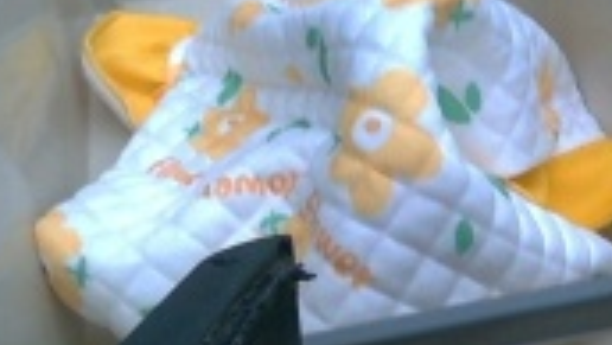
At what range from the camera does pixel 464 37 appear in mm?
197

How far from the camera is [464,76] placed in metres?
0.205

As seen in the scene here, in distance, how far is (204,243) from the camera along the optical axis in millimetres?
204

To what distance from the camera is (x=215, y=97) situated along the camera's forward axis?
0.267 meters

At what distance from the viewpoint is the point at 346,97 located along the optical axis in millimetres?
179

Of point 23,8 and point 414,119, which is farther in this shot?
point 23,8

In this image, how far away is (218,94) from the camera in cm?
26.7

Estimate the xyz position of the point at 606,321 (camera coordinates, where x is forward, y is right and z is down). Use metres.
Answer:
(0.137, 0.056, 0.028)

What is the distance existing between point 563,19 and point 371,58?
0.137 meters

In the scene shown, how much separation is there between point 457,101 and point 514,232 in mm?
48

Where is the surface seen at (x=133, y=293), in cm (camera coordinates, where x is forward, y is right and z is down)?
(20.3, -4.1, 3.0)

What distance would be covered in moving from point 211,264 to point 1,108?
0.142m

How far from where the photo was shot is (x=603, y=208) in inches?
8.85

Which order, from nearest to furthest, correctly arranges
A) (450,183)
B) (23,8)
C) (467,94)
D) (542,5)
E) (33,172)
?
(450,183) → (467,94) → (33,172) → (23,8) → (542,5)

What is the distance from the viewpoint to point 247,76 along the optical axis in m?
0.254

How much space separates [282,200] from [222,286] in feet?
0.389

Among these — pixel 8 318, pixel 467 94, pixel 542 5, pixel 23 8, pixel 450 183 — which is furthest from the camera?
pixel 542 5

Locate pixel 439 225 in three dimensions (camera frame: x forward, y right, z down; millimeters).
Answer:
(166, 29, 11)

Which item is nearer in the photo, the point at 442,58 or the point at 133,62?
the point at 442,58

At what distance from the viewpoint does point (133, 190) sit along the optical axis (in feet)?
0.761

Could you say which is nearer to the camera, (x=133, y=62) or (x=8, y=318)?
(x=8, y=318)

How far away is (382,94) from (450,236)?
34mm

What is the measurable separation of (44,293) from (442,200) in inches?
4.29
